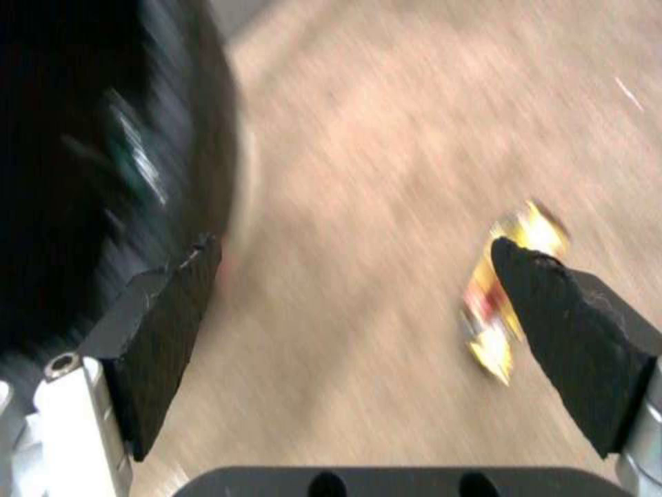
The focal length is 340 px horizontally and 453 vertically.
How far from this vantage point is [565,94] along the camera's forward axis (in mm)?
550

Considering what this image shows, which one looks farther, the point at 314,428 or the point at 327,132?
the point at 327,132

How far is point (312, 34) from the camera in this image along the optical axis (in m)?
0.684

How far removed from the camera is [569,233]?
0.450m

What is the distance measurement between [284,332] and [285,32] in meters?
0.497

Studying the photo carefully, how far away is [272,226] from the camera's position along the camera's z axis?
0.506 meters

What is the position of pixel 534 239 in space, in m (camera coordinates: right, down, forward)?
(0.269, -0.011, 0.445)

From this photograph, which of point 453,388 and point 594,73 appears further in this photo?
point 594,73

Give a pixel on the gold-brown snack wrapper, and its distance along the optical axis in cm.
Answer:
(489, 297), 41.1 cm

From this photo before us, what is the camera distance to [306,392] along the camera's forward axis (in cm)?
40.3

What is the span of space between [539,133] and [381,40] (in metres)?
0.314

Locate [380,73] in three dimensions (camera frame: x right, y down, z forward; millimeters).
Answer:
(90, -243, 616)

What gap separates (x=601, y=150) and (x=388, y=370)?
411 millimetres

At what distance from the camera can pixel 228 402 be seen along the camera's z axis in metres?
0.408

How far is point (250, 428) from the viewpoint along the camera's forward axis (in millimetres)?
393

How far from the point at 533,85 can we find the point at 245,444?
606 mm

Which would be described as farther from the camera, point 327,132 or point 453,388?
point 327,132

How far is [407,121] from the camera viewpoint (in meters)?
0.562
